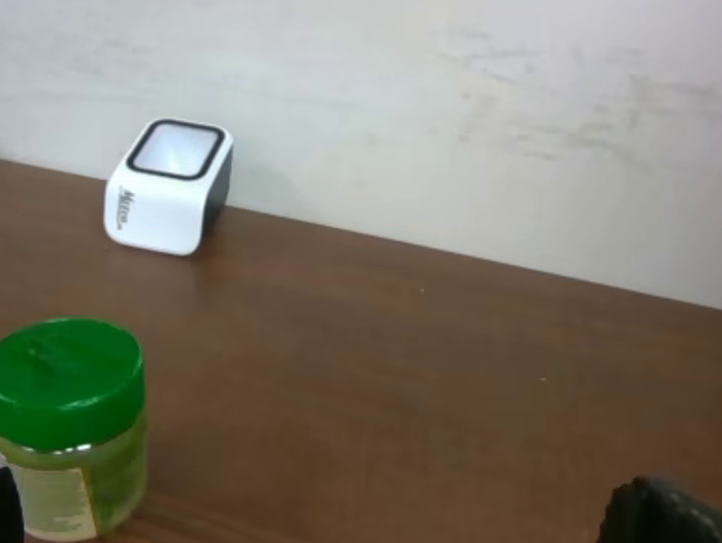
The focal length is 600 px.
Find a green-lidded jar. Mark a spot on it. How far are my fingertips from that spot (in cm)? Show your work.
Where the fingertips would meet: pixel (302, 508), depth ≈ 9.5 cm
Green-lidded jar: pixel (63, 369), depth ≈ 25.5 cm
Ahead = object depth - fingertip depth = 25.5 - 9.5 = 16.0 cm
Right of the fingertips ≈ -10.2 cm
Down from the fingertips ≈ 0.0 cm
Straight-line distance = √(ahead² + right² + down²) = √(16.0² + (-10.2)² + 0.0²) = 19.0 cm
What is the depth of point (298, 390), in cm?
40.0
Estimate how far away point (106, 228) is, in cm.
53.8
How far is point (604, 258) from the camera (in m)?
0.59
